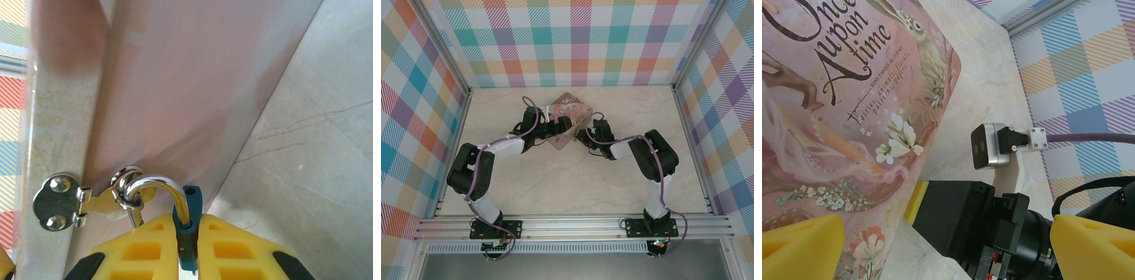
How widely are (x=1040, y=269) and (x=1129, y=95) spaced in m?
0.573

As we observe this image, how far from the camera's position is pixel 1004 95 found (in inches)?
20.86

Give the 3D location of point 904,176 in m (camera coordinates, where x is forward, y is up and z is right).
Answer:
(0.143, -0.022, -0.026)

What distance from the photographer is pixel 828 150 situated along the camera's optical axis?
4.37 inches

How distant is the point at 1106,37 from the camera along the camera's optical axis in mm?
579

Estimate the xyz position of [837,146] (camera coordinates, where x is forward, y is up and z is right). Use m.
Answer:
(0.115, -0.003, -0.054)

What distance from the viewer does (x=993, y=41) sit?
0.559 meters

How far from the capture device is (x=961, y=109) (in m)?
0.372

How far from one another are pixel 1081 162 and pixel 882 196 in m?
0.651

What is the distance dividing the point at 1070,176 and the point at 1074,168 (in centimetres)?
2.7

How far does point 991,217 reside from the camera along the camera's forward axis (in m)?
0.178

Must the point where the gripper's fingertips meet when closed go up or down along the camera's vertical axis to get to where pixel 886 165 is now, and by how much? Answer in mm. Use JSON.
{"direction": "up", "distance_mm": 20}

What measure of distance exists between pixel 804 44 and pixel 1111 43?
0.700 m

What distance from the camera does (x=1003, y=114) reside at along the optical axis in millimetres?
501

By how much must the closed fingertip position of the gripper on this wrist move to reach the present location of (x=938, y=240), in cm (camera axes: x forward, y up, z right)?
(7.4, -3.8, -0.5)

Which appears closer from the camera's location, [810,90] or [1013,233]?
[810,90]

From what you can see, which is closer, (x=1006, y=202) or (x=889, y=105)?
(x=889, y=105)

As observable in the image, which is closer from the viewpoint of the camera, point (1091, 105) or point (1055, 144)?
point (1091, 105)

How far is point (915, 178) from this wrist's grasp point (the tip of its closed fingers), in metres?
0.061

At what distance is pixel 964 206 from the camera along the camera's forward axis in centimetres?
17.6

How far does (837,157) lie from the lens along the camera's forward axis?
11.4 centimetres

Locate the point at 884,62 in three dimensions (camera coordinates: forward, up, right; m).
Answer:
(0.155, 0.053, -0.041)

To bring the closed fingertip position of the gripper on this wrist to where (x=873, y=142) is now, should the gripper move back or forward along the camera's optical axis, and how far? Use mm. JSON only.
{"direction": "forward", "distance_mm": 38}

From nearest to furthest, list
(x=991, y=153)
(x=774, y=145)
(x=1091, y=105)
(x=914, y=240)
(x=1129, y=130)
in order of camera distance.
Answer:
1. (x=774, y=145)
2. (x=991, y=153)
3. (x=914, y=240)
4. (x=1129, y=130)
5. (x=1091, y=105)

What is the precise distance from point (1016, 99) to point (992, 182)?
0.282 meters

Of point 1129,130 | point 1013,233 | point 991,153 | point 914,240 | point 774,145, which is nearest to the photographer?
point 774,145

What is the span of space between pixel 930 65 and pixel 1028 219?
155mm
